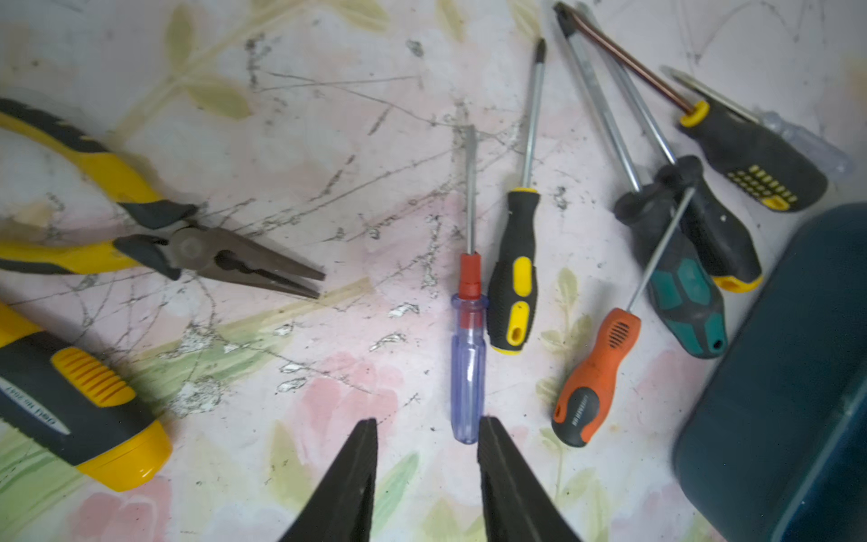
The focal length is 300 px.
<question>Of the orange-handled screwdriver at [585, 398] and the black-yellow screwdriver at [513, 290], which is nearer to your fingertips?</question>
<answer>The black-yellow screwdriver.</answer>
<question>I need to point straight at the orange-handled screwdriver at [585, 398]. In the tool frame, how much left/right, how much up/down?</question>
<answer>Right 9.3 cm; down 5.8 cm.</answer>
